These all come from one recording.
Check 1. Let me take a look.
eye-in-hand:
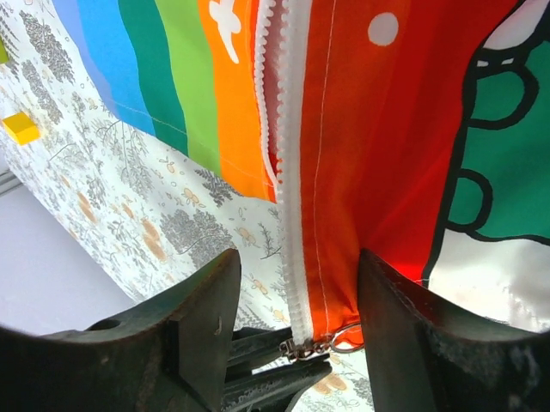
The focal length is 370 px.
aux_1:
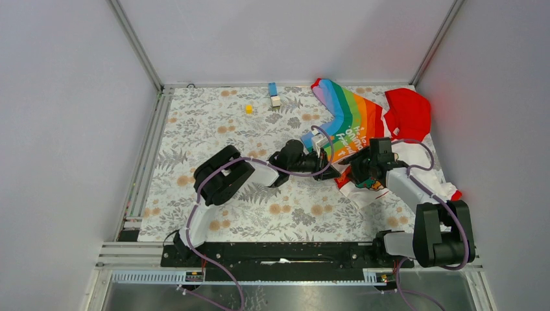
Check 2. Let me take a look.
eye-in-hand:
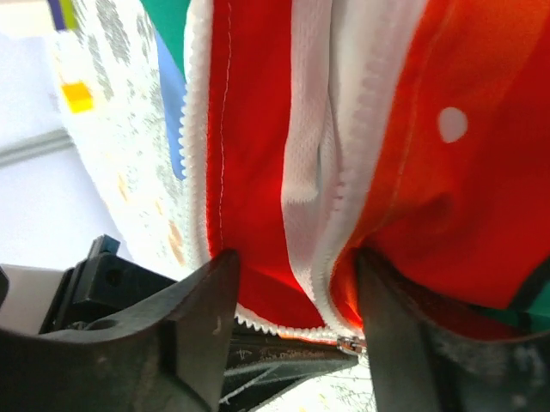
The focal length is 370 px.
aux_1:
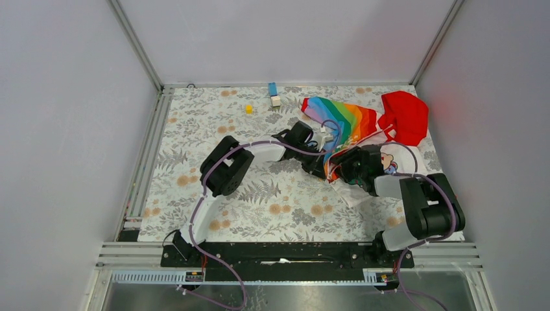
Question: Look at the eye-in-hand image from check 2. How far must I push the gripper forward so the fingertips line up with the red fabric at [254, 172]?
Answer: 0.8 cm

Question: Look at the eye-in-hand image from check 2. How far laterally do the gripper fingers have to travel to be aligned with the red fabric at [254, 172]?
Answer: 1.4 cm left

